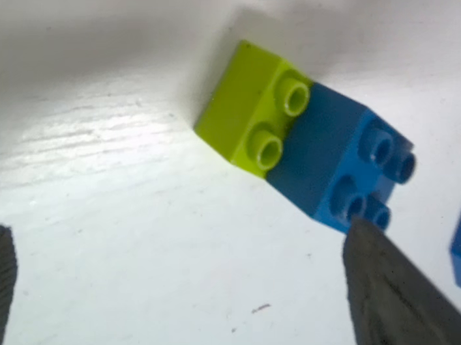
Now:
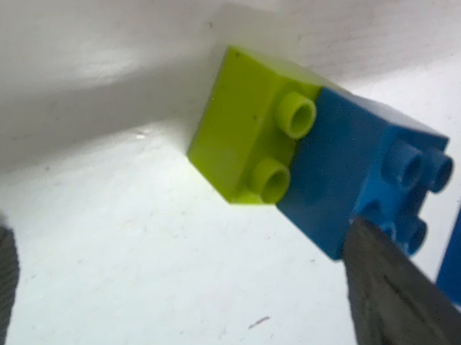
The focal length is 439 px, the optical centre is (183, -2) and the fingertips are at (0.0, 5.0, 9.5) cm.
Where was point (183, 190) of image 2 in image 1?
[202, 171]
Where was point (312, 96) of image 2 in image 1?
[307, 83]
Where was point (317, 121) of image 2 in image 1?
[309, 105]
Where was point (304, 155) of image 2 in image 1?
[295, 135]
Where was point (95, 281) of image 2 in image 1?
[127, 243]
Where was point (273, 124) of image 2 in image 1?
[273, 100]
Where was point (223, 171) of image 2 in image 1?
[226, 136]
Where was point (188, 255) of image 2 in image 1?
[203, 232]
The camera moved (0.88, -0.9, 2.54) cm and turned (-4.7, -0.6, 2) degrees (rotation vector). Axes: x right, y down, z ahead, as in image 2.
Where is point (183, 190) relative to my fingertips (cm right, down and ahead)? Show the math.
Same point in image 1: (202, 171)
Lens distortion: small
With the camera's turn undone = (202, 171) rotated by (4.7, 0.6, -2) degrees = (211, 130)
Disparity in y = 130 - 190 = -60 px
Pixels from centre = 130 - (-2) = 132 px
Depth = (focal length * move down - pixels from centre * move ahead) / disparity = (439 * (-0.9) - 132 * 2.54) / (-60) = (-395.1 - 335.28) / (-60) = -730.38 / (-60) = 12.2 cm
Right of the camera ≈ 0.0 cm
Down from the camera ≈ 5.0 cm
From the fingertips = (right, down, depth) - fingertips = (0.0, 5.0, 12.2) - (0.0, 5.0, 9.5) = (0.0, 0.0, 2.7) cm
Is that point where the fingertips would close? no
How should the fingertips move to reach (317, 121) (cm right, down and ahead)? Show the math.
Same point in image 1: (309, 105)
Lens distortion: small
With the camera's turn undone = (309, 105) rotated by (4.7, 0.6, -2) degrees = (315, 63)
Disparity in y = 63 - 121 = -58 px
Pixels from centre = 63 - (-2) = 65 px
Depth = (focal length * move down - pixels from centre * move ahead) / disparity = (439 * (-0.9) - 65 * 2.54) / (-58) = (-395.1 - 165.1) / (-58) = -560.2 / (-58) = 9.7 cm
Right of the camera ≈ 2.9 cm
Down from the camera ≈ 2.5 cm
From the fingertips = (right, down, depth) - fingertips = (2.9, 2.5, 9.7) - (0.0, 5.0, 9.5) = (2.9, -2.5, 0.2) cm
Is that point where the fingertips would close? no
